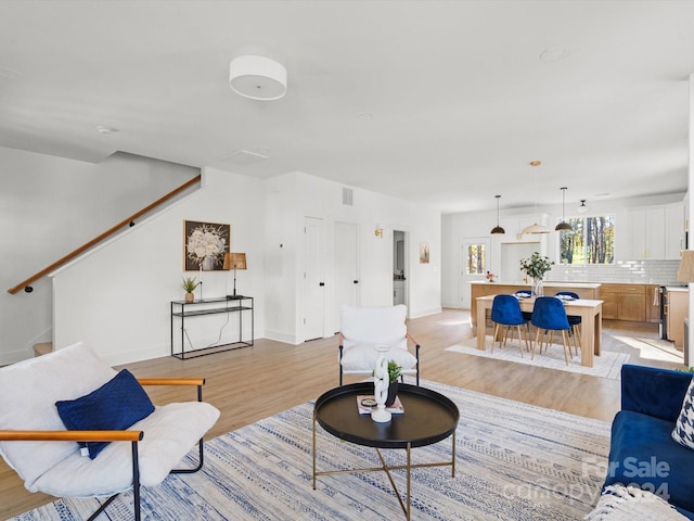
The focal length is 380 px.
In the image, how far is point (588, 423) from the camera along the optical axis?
300 centimetres

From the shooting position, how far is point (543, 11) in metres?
2.17

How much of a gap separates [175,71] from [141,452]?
102 inches

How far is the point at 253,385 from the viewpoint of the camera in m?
3.93

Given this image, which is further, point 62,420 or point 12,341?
point 12,341

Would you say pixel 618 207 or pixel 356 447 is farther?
pixel 618 207

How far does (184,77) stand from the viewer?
2957 millimetres

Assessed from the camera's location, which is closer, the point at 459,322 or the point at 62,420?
the point at 62,420

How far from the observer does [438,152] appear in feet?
16.3

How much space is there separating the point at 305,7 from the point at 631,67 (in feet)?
8.07

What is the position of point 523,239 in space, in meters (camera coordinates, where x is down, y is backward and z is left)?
(-0.52, -9.19, -4.31)

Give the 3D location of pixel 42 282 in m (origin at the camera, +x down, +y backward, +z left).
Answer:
(0.30, -5.07, 4.10)

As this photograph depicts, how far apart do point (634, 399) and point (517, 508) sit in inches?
36.4

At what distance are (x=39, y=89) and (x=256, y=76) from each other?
2.03m

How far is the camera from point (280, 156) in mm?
5176

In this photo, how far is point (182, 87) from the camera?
10.3 feet

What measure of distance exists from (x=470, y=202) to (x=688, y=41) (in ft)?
21.0

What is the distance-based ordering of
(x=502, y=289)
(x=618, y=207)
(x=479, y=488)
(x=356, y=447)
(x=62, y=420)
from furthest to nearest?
(x=618, y=207), (x=502, y=289), (x=356, y=447), (x=479, y=488), (x=62, y=420)

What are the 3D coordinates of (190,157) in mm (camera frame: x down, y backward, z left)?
(-1429, -5242, 2185)

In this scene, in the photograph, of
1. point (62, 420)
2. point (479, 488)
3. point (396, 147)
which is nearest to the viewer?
point (62, 420)

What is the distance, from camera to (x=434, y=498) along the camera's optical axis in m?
2.06

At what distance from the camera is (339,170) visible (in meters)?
5.89

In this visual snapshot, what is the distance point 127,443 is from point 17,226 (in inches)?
182
